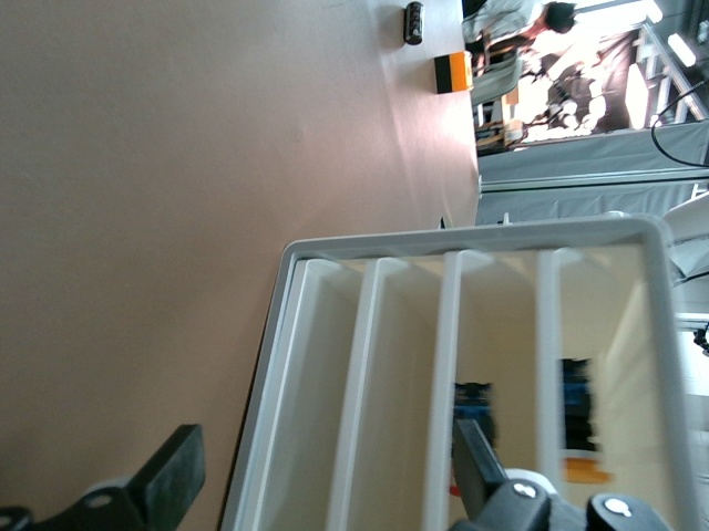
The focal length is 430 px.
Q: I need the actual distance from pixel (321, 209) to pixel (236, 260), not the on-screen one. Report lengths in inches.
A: 5.9 inches
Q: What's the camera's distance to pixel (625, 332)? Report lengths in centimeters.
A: 31.2 centimeters
